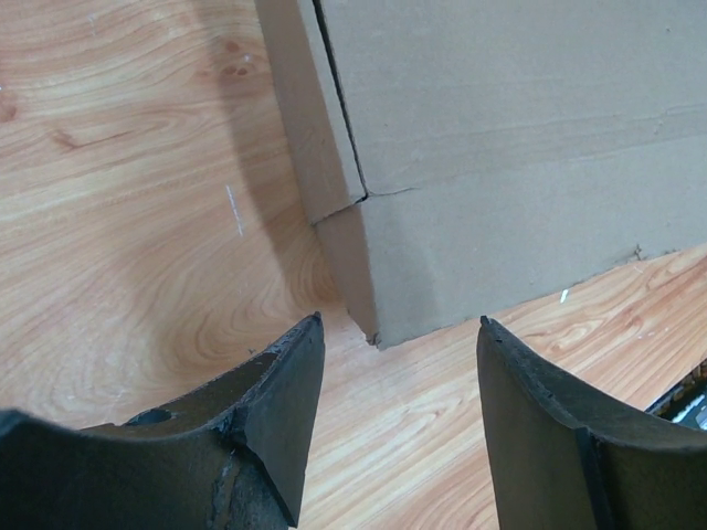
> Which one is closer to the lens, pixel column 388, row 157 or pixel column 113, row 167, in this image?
pixel column 388, row 157
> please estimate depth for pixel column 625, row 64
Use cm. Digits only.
21.9
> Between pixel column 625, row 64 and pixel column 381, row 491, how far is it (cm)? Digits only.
24.0
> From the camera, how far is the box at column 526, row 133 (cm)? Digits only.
19.6
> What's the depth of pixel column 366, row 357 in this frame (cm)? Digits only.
23.1
